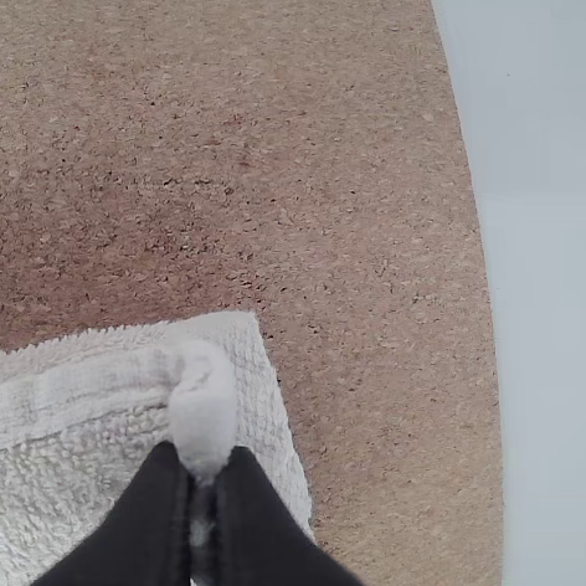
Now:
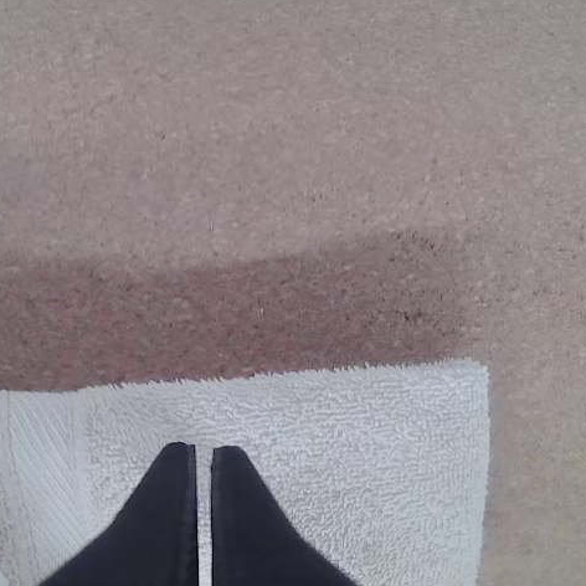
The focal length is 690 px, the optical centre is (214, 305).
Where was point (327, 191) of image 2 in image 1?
out of view
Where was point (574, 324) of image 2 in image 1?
[236, 300]
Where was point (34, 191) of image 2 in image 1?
out of view
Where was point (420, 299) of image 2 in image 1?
out of view
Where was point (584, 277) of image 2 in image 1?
[253, 224]
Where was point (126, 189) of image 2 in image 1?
out of view
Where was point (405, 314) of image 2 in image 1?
out of view
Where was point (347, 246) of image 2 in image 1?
out of view
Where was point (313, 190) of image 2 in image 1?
out of view
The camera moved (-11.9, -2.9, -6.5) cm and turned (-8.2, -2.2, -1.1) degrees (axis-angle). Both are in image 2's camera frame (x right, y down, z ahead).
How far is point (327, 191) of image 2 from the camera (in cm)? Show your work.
Same point in image 1: out of view, so can't triangulate
Estimated depth: about 20.5 cm
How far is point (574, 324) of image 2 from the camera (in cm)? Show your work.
Same point in image 1: (236, 300)
Lens distortion: too large to triangulate
Estimated depth: about 21.5 cm
